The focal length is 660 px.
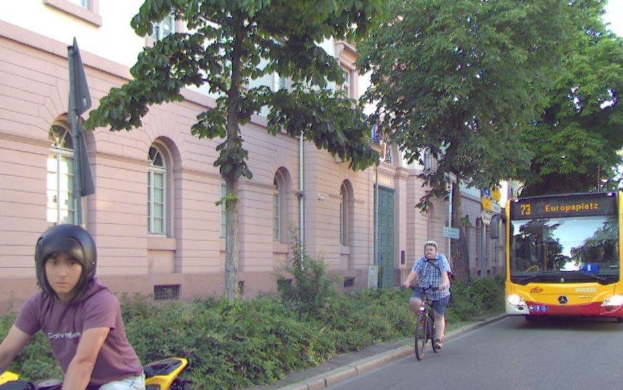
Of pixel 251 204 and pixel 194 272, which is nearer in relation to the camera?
pixel 194 272

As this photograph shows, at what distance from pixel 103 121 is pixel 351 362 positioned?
4.61m

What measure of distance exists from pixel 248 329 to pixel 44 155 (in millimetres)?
7218

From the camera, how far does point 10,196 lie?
39.8ft

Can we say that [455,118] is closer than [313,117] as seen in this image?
No

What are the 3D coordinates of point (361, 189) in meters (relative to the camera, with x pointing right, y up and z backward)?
(1.90, 0.19, -26.28)

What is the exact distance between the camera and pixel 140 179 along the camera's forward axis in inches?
611

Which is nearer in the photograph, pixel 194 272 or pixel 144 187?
pixel 144 187

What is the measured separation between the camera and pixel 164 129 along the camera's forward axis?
1644cm

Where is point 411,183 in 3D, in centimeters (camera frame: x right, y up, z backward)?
(478, 47, -3276)

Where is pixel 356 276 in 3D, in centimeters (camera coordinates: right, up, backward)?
(170, -301, -2535)

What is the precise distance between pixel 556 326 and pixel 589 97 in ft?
62.0

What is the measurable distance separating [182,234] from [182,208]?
2.22ft

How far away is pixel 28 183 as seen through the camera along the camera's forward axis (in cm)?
1256

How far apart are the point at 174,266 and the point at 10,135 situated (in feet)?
19.1

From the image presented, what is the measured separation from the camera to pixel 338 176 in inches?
959

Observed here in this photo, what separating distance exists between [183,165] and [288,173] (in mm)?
5999

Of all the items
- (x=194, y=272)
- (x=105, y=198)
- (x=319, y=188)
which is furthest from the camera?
(x=319, y=188)

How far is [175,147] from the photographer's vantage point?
55.7ft

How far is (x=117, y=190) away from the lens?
14764 mm

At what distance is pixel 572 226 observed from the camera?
15.3 m

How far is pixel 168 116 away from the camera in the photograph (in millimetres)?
16611

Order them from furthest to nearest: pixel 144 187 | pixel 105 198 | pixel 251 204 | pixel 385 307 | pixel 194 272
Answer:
1. pixel 251 204
2. pixel 194 272
3. pixel 144 187
4. pixel 105 198
5. pixel 385 307
